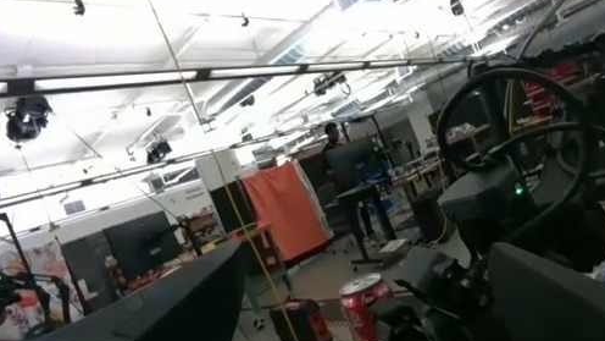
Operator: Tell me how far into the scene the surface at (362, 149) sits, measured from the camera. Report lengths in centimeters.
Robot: 449.8 cm
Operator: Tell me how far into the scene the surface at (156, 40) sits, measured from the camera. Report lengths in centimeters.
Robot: 365.9 cm
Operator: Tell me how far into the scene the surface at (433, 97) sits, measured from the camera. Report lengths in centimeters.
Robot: 501.6 cm
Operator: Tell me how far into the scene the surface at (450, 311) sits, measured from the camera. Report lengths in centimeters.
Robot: 26.9 cm
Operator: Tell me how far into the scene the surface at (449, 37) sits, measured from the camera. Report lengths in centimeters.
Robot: 480.8 cm
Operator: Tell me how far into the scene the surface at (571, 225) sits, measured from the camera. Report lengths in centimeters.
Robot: 30.3 cm
